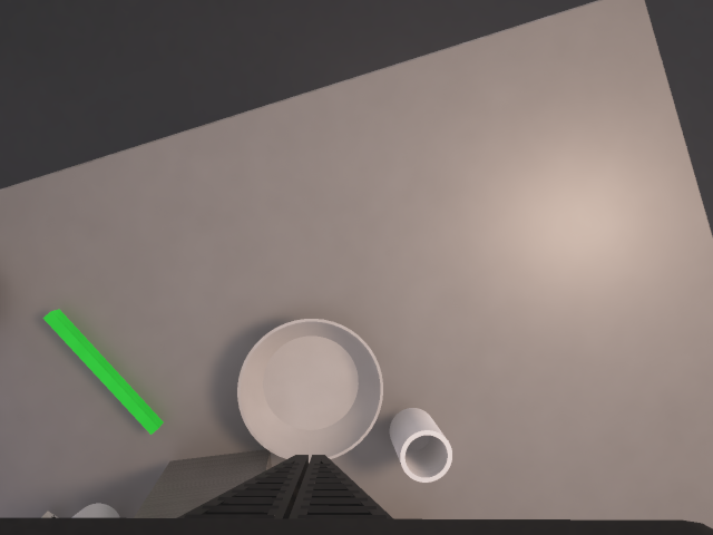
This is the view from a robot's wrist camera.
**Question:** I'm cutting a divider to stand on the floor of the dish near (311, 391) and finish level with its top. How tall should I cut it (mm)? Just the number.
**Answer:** 27

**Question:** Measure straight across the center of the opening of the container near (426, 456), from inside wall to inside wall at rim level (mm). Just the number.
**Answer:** 37

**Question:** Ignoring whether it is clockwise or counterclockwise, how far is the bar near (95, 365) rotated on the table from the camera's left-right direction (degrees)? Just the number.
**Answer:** 50

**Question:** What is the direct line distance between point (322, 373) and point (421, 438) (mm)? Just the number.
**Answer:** 117

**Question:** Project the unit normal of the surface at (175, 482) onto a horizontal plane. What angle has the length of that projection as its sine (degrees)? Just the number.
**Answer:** 90

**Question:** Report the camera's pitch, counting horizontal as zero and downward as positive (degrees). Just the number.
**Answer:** 84

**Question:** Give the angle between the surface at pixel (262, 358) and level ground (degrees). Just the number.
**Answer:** 52

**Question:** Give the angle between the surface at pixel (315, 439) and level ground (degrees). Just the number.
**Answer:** 52

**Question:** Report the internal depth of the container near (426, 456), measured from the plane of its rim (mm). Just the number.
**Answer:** 60

